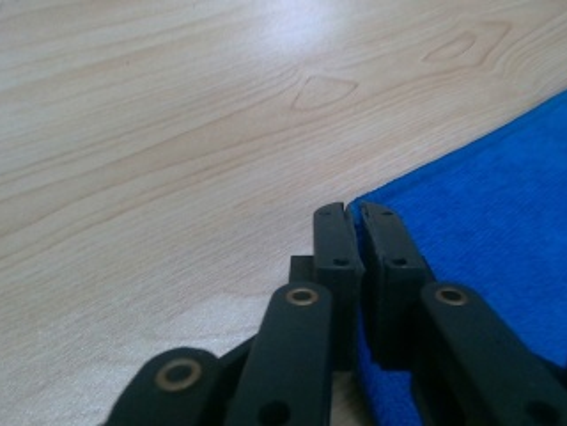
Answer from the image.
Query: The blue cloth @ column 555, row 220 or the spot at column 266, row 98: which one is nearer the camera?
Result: The blue cloth @ column 555, row 220
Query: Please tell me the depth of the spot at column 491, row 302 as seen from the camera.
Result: 9.9 cm
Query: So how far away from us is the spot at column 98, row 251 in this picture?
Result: 11.8 cm
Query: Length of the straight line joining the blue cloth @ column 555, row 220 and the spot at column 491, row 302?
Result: 4.6 cm
